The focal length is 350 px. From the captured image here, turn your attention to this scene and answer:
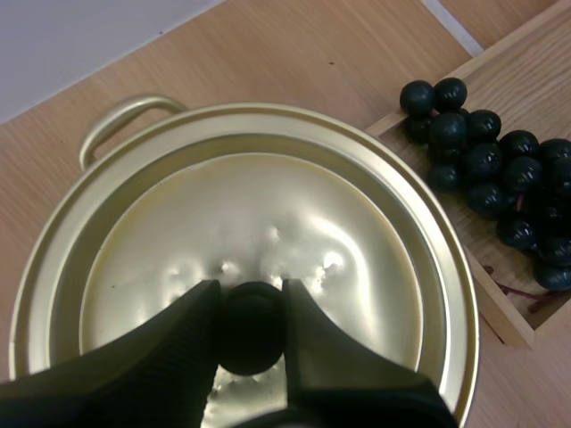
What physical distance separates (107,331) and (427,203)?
148mm

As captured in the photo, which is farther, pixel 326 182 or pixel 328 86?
pixel 328 86

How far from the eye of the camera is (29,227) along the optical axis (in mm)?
215

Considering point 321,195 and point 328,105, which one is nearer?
point 321,195

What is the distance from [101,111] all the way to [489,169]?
247mm

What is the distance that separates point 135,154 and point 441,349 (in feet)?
0.502

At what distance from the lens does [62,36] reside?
0.244 m

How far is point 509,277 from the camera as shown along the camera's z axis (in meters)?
0.218

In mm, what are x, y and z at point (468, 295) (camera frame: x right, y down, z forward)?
(77, 36, 150)

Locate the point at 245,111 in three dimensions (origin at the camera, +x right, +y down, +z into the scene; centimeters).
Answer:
(-2.0, -4.4, 15.0)

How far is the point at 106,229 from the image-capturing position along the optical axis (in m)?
0.146

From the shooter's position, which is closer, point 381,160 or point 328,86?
point 381,160

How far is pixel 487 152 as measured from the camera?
192mm

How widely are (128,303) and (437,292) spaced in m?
0.133

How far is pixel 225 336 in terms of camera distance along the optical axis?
0.119 meters

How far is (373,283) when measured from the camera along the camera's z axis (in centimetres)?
14.8

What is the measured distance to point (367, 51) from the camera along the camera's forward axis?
25.7 cm

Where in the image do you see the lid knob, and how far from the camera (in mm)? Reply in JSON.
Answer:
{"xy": [249, 332], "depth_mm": 117}
